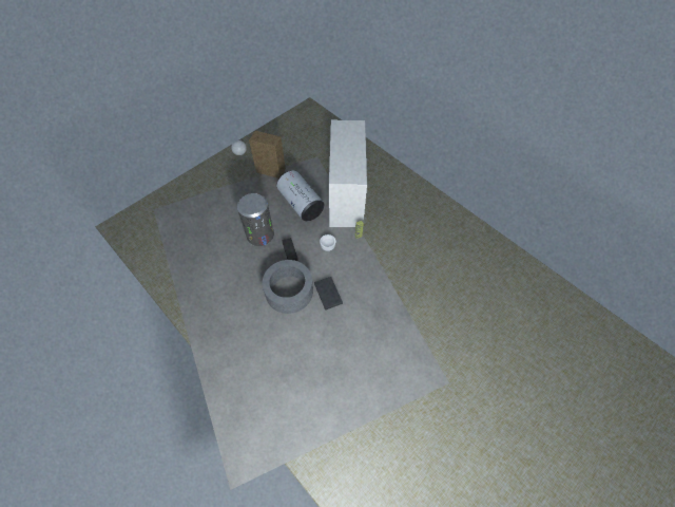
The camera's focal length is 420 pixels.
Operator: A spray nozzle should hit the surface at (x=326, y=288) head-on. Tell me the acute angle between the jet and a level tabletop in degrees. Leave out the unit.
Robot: 90
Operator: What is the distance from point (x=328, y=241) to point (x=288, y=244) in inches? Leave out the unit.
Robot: 4
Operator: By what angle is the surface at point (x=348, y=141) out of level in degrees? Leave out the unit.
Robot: 0
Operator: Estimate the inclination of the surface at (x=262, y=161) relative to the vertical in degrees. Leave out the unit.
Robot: 0
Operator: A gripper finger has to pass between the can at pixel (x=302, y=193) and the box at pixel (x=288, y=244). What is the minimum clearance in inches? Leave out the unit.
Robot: 2
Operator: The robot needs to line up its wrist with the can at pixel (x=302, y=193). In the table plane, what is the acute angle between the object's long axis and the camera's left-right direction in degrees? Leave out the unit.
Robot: 55
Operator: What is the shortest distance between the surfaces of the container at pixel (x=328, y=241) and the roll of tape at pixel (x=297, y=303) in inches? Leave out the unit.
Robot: 3
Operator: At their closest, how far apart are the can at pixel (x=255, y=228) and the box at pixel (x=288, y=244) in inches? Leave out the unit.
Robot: 1
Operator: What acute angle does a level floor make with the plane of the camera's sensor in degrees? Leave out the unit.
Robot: 32
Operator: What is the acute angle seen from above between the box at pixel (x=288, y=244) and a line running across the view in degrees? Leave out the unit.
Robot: 72
